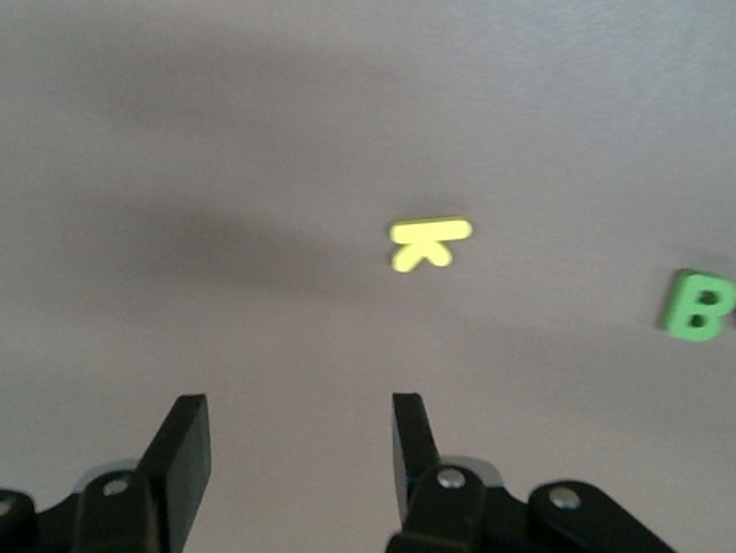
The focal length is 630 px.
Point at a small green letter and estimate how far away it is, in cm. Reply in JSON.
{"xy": [702, 299], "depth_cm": 28.2}
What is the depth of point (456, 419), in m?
0.30
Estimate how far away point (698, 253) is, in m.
0.28
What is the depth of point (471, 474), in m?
0.12
